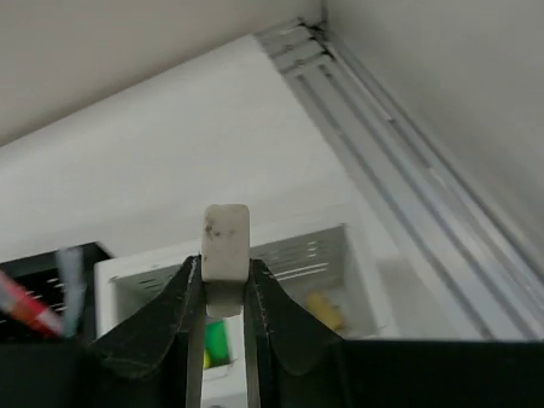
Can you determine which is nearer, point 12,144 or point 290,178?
point 290,178

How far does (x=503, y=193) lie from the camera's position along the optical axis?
0.467 metres

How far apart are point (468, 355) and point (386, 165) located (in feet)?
1.602

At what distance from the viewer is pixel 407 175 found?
502 mm

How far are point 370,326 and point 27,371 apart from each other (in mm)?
304

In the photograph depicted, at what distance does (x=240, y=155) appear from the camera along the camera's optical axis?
511 millimetres

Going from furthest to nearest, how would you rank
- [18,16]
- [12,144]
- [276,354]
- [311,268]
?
[12,144] > [18,16] > [311,268] > [276,354]

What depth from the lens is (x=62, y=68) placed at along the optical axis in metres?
0.512

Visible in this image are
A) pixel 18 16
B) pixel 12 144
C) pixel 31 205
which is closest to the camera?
pixel 18 16

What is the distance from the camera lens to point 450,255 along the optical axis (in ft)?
1.504

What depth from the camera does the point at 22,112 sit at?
53.3 centimetres

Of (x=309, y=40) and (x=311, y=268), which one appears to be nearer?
(x=311, y=268)

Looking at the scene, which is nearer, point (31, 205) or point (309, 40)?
point (31, 205)

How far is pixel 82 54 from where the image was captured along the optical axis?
0.512m

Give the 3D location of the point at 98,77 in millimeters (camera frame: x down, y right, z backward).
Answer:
(-150, -206, -546)

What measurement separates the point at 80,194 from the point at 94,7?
0.199 meters

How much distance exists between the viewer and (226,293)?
13.3cm

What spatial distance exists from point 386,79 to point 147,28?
281 millimetres

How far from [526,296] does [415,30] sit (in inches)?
10.40

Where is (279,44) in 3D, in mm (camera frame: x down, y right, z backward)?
(-200, 8, -598)

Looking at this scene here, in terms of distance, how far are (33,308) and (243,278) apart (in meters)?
0.273

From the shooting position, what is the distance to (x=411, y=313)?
0.421m

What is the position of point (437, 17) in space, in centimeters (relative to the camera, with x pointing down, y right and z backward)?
(-16.5, 14.5, -43.4)
